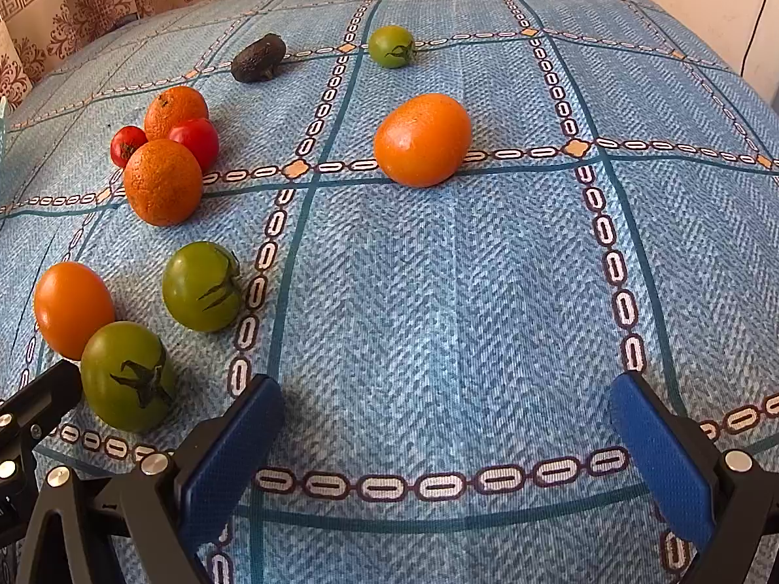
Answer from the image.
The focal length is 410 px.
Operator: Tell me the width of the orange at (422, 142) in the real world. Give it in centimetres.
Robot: 3.9
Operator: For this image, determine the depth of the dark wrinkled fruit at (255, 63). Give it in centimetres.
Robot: 20.5
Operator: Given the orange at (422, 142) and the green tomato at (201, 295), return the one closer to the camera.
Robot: green tomato
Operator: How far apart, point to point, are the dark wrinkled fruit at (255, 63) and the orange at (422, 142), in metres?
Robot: 0.148
